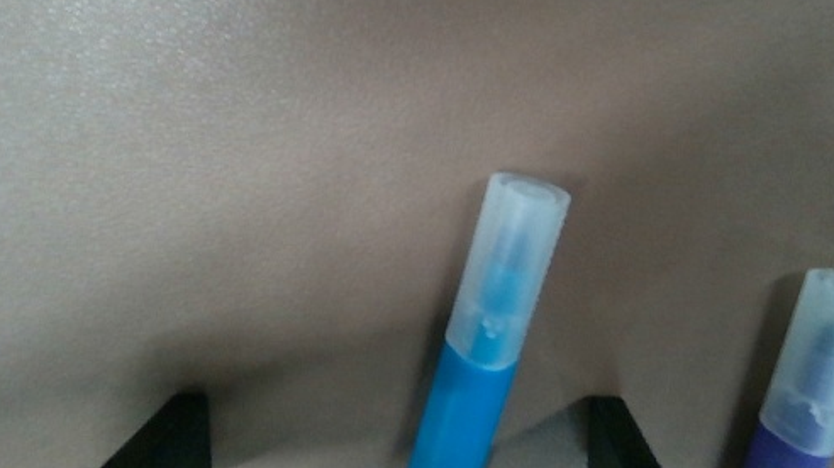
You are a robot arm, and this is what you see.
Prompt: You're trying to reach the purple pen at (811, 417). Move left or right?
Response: Right

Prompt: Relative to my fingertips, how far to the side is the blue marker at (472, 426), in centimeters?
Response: Right 1.5 cm

